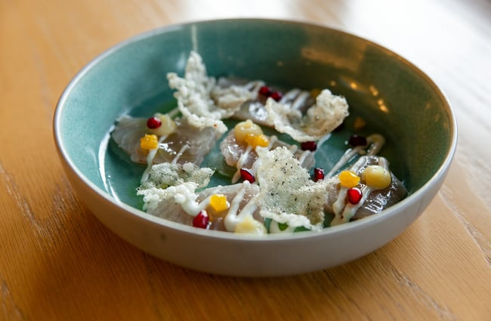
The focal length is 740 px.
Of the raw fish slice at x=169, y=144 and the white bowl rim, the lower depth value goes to the white bowl rim.
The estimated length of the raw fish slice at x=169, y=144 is 56 millimetres.
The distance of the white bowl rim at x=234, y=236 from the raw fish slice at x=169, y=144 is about 120 millimetres.
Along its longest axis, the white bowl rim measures 171 millimetres.
